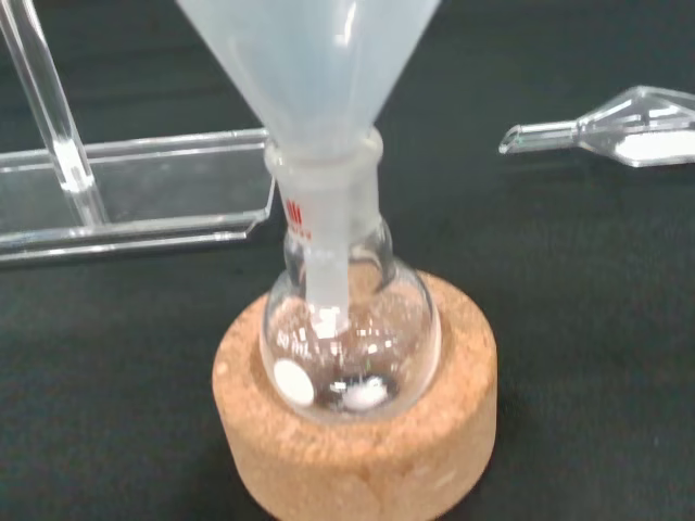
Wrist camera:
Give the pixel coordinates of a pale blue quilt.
I can't spot any pale blue quilt.

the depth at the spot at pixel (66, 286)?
11.1 inches

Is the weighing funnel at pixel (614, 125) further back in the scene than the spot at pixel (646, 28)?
no

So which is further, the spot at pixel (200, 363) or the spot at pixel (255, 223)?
the spot at pixel (255, 223)

